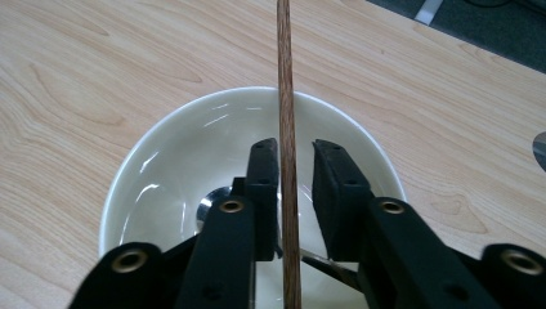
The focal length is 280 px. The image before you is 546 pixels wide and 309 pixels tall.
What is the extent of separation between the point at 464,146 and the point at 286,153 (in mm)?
181

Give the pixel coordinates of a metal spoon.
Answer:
(205, 204)

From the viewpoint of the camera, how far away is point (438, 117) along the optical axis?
223 millimetres

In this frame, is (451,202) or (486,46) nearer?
(451,202)

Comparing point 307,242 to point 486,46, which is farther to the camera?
point 486,46

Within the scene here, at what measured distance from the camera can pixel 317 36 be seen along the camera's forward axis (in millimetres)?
257

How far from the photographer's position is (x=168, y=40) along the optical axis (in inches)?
9.62

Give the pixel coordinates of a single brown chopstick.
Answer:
(283, 77)

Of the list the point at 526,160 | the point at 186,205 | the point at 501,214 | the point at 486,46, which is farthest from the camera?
the point at 486,46

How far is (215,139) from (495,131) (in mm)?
219

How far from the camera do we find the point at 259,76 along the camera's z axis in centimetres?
23.2

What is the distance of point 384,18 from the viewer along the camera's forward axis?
0.274 metres

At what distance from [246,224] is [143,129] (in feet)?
0.552

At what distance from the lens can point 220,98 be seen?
0.136 metres

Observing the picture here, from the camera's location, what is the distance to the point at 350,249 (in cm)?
7.7

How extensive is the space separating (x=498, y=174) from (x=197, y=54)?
9.97 inches

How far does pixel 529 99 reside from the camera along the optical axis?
23.8 centimetres

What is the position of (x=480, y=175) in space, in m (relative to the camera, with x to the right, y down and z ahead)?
(0.152, 0.016, 0.202)

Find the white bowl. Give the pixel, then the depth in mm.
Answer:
(161, 168), 134 mm

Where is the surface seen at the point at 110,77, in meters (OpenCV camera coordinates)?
(-0.130, -0.061, 0.223)
